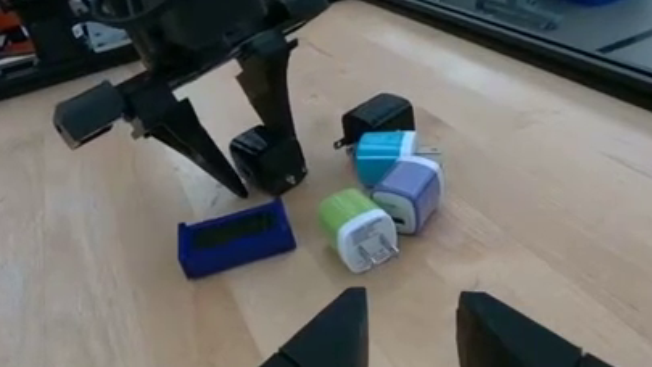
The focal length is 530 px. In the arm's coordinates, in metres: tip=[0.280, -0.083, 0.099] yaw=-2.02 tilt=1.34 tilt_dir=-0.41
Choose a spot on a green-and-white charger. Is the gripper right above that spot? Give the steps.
Green-and-white charger: at (358, 229)
Spot straight below the gripper: below the picture
Gap right in the picture ≈ -0.025 m
Gap up in the picture ≈ 0.129 m
Picture right, in the arm's axes = (cos(yaw), sin(yaw)) = (cos(-2.02), sin(-2.02)) = (-0.434, -0.901)
Picture up, in the arm's axes = (-sin(yaw), cos(yaw)) = (0.901, -0.434)
Move = gap right * picture right + gap up * picture up = -0.025 * (-0.434, -0.901) + 0.129 * (0.901, -0.434) = (0.127, -0.033) m
Target = tip + move = (0.280, -0.083) + (0.127, -0.033) = (0.407, -0.116) m
Length of the move = sqrt(0.127^2 + (-0.033)^2) = 0.131 m
Lined up (within 0.02 m)? 0.131 >= 0.02, so no
